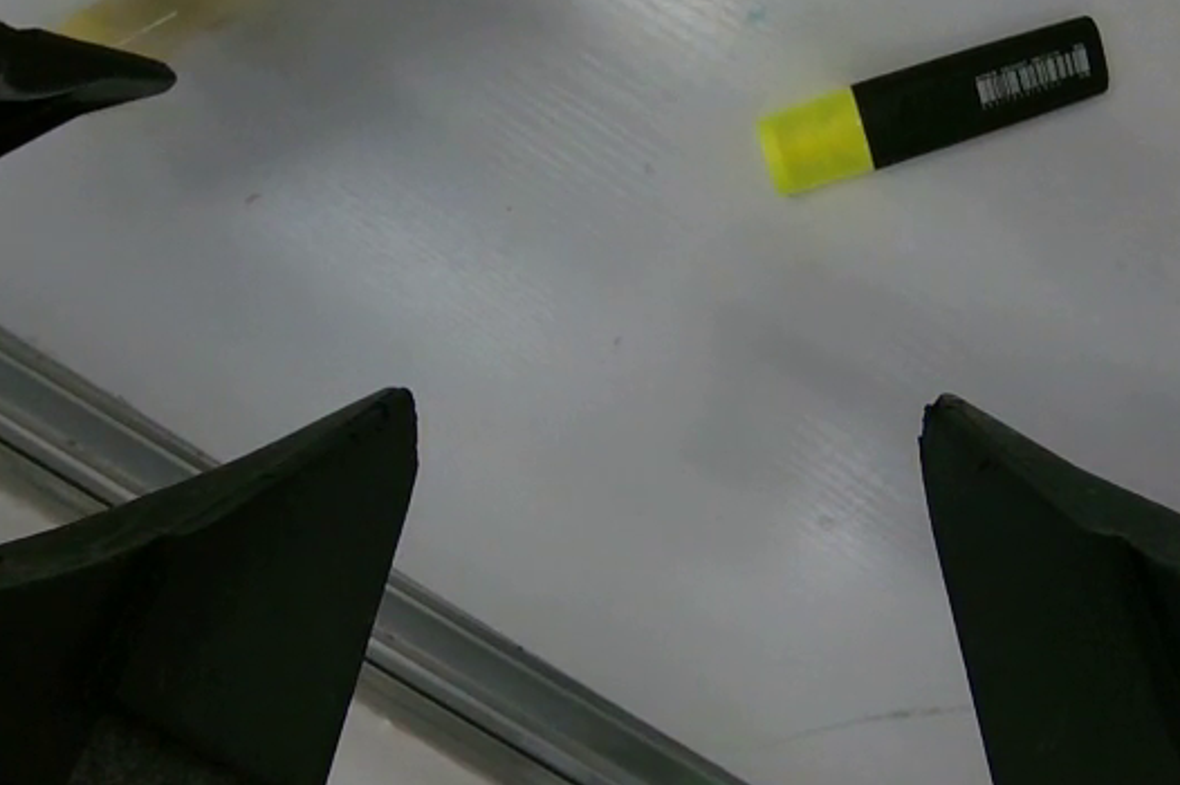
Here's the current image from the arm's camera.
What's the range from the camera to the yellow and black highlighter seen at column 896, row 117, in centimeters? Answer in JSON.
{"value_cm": 26.6}
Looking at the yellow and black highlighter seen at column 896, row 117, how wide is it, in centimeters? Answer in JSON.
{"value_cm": 2.5}
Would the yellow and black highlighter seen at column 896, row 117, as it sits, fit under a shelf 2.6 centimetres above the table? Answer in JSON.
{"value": true}
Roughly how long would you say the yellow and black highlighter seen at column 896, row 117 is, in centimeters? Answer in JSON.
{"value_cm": 10.3}
